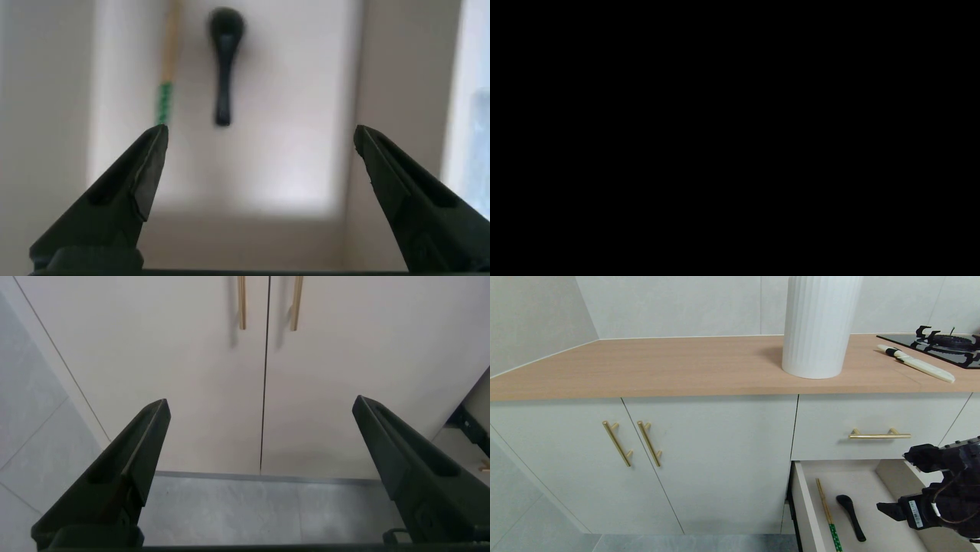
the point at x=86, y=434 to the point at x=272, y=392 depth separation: 8.5 cm
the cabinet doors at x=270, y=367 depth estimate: 48.3 cm
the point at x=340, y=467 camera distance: 72.9 cm
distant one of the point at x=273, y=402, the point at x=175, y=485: the point at x=175, y=485
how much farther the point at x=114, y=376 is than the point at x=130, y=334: 6.6 cm
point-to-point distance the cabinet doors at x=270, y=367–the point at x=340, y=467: 41.7 cm
